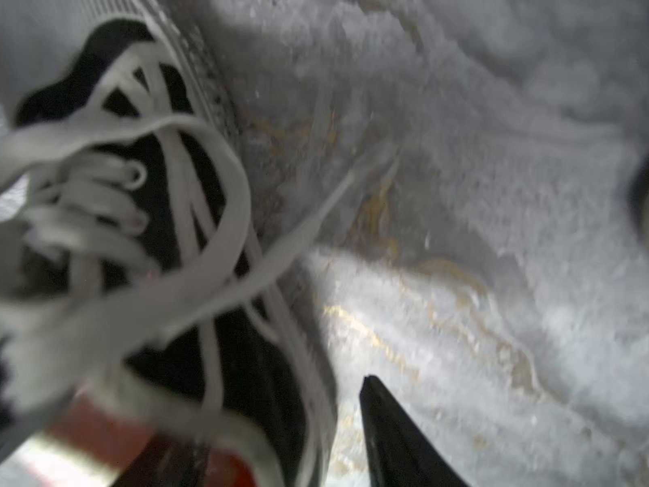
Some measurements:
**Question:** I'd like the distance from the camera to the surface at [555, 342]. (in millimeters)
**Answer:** 143mm.

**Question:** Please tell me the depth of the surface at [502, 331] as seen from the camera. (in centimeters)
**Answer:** 14.3cm.

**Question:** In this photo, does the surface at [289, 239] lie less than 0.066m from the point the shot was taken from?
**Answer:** No.

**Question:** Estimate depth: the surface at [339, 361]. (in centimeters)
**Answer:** 15.1cm.

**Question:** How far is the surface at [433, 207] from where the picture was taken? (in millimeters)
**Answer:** 130mm.

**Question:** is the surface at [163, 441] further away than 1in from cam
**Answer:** Yes.

